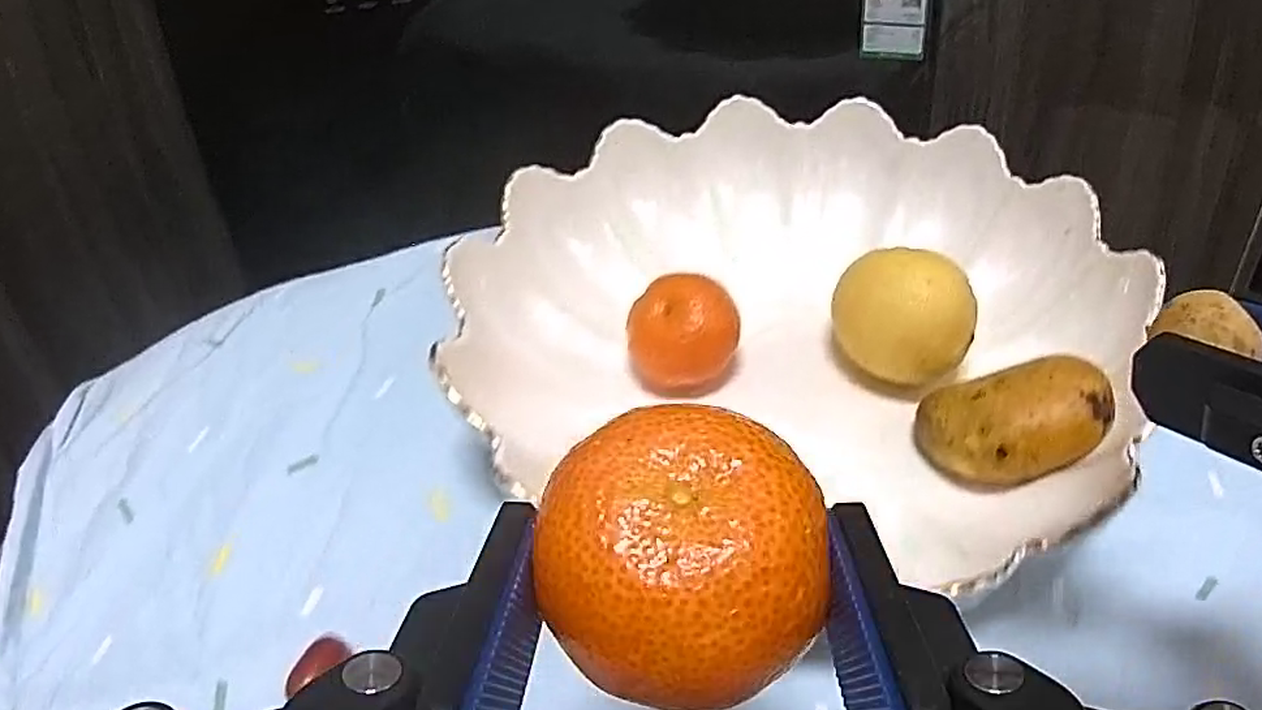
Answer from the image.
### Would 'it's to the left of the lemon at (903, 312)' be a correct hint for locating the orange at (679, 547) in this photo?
yes

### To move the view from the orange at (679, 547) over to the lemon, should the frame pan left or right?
right

